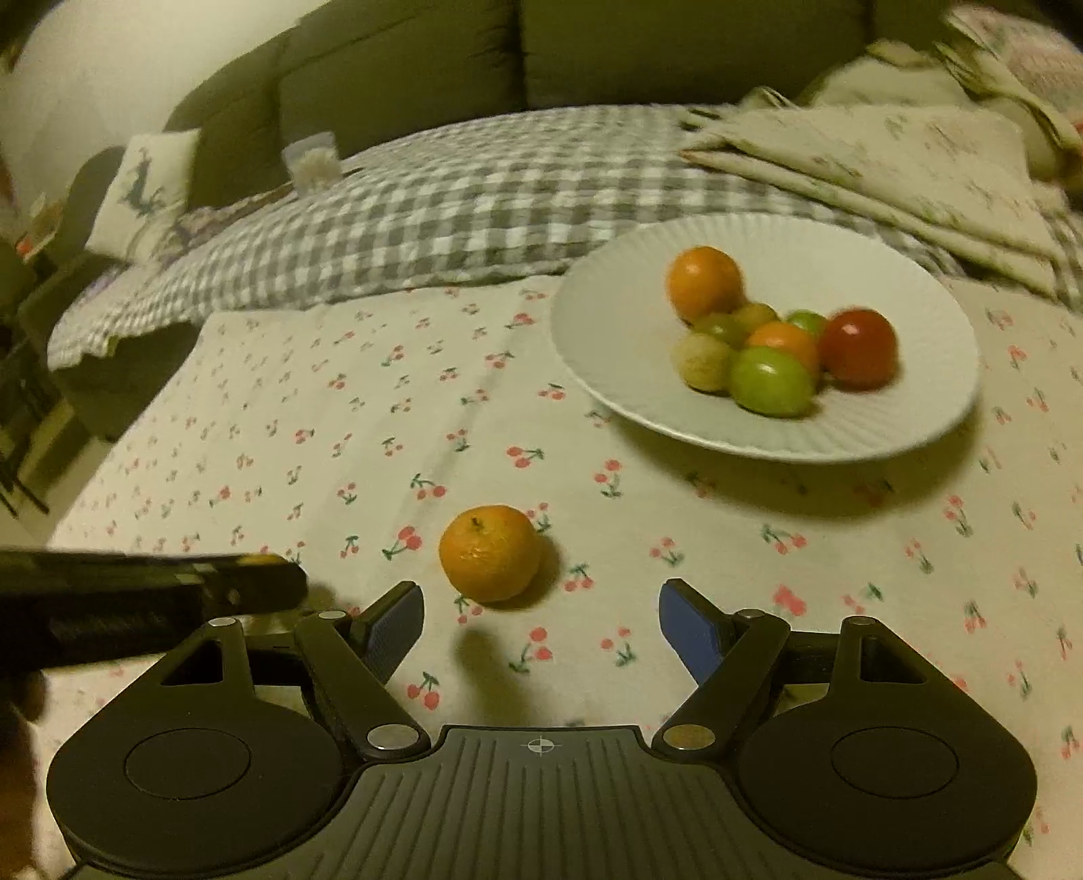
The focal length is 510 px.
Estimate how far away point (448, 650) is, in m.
0.173
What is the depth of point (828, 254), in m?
0.245
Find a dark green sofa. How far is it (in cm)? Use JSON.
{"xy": [406, 69], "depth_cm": 68.5}
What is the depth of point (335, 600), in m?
0.197
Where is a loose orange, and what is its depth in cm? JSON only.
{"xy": [488, 552], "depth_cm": 17.1}
